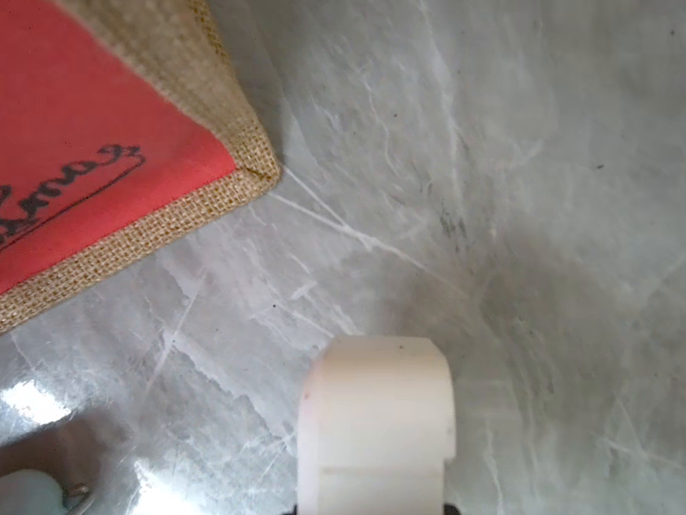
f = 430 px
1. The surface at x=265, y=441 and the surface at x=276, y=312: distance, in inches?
The distance is about 2 inches.
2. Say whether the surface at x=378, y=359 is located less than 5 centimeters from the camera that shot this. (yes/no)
No.
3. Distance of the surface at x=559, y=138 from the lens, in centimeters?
Close to 17 centimeters.
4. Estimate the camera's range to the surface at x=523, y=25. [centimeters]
The surface at x=523, y=25 sits about 18 centimeters away.
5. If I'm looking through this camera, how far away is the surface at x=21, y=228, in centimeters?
The depth is 14 centimeters.
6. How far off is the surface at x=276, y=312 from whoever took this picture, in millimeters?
That's 166 millimeters.
